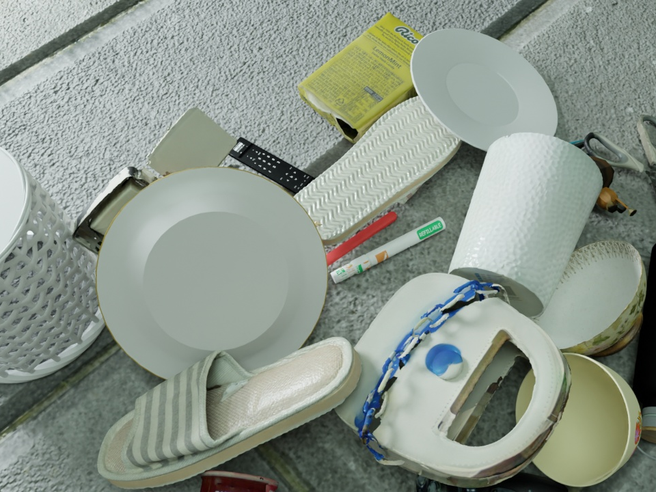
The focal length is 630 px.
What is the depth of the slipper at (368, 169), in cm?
76.1
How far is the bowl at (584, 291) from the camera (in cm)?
64.2
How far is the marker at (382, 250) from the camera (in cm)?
72.7
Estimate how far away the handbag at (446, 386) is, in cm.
57.8
